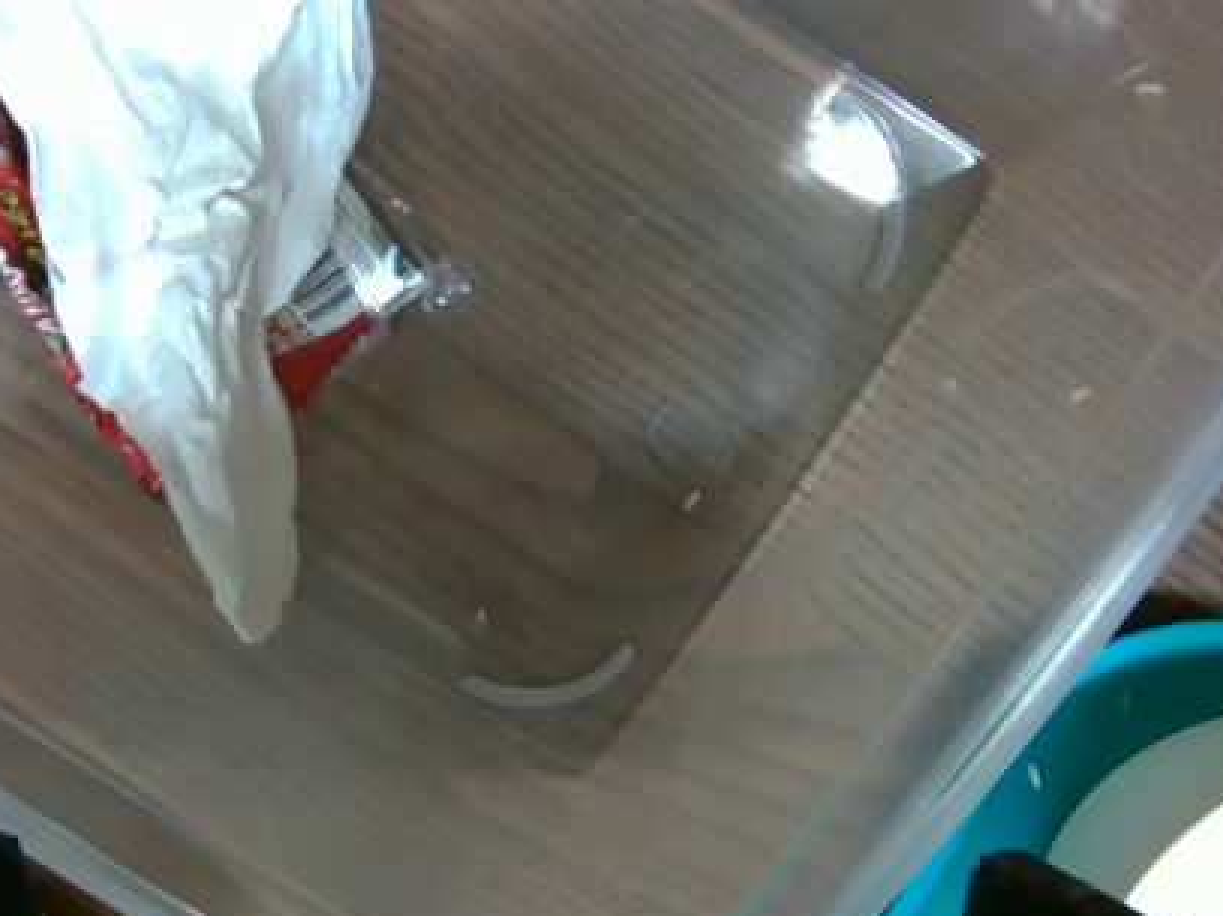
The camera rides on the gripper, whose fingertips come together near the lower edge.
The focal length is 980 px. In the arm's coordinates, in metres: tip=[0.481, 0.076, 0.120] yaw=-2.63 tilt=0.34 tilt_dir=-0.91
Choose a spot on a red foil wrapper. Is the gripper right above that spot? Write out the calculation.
Red foil wrapper: pixel (19, 256)
Where the gripper would land: (528, 629)
Offset right in the picture ≈ -0.092 m
Offset up in the picture ≈ 0.073 m
Picture right, in the arm's axes = (cos(yaw), sin(yaw)) = (cos(-2.63), sin(-2.63)) = (-0.872, -0.490)
Picture up, in the arm's axes = (-sin(yaw), cos(yaw)) = (0.490, -0.872)
Move = offset right × picture right + offset up × picture up = -0.092 × (-0.872, -0.490) + 0.073 × (0.490, -0.872) = (0.116, -0.019) m
New position = tip + move = (0.481, 0.076) + (0.116, -0.019) = (0.597, 0.057) m
Distance to move = √(0.116² + (-0.019)²) = 0.118 m
Lined up (within 0.02 m)? 0.118 ≥ 0.02, so no
